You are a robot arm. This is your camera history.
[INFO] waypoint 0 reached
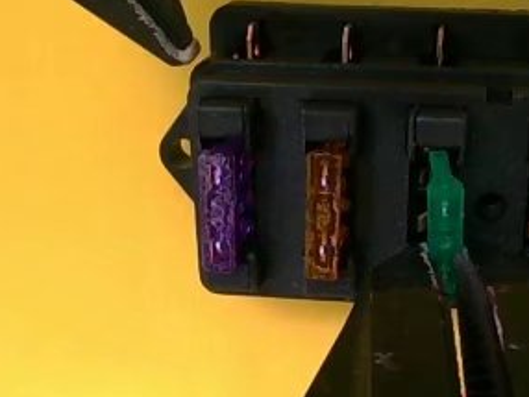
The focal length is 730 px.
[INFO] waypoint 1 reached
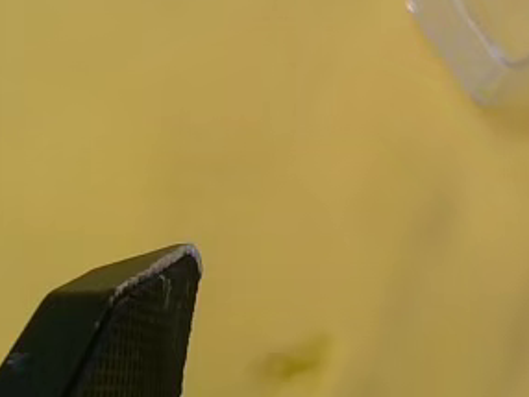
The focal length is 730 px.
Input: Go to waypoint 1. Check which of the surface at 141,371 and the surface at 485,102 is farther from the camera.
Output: surface at 485,102
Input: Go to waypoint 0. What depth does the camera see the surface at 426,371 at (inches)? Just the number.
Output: 2.5
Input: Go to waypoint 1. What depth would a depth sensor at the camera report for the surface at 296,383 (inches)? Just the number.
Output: 6.1
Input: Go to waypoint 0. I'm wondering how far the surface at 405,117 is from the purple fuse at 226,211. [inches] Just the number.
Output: 1.2
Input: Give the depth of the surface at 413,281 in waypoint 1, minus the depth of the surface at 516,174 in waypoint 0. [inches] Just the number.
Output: 2.4
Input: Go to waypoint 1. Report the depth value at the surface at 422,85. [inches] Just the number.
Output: 7.0
